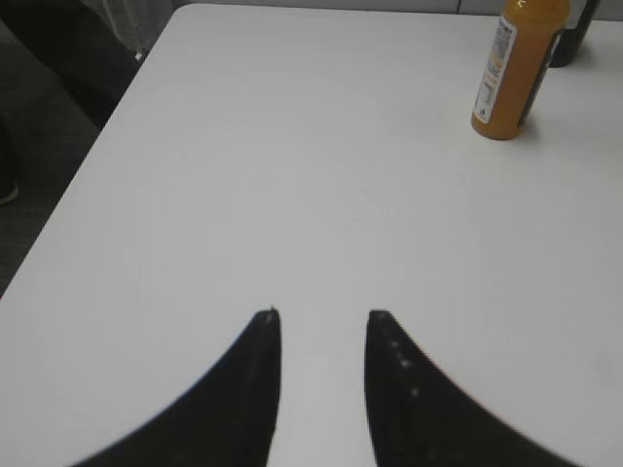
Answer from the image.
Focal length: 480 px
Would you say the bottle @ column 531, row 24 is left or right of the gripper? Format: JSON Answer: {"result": "right"}
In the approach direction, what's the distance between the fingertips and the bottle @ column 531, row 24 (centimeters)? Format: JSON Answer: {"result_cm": 33.7}
